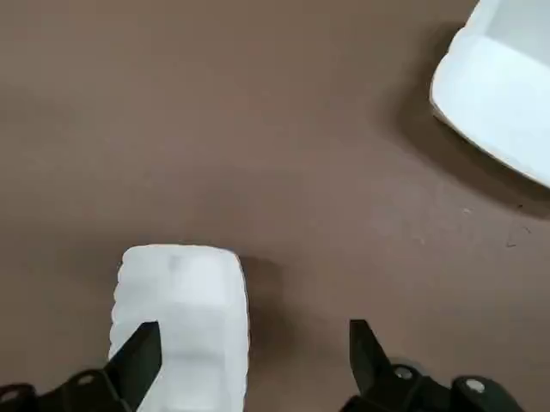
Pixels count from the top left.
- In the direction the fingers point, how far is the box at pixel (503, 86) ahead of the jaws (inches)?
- Only counting the approach direction, the box at pixel (503, 86) is forward of the fingertip plane by 3.8 inches.
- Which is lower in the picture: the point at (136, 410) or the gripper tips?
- The point at (136, 410) is lower in the picture.
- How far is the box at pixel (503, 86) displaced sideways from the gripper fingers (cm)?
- The side-to-side move that centers the gripper on the box at pixel (503, 86) is 17.1 centimeters to the right.
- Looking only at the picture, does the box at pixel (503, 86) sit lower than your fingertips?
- No.
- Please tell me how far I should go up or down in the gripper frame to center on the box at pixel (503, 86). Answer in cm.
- The TCP, moving up or down in the gripper's own frame to center on the box at pixel (503, 86), needs to go 13.1 centimeters up.
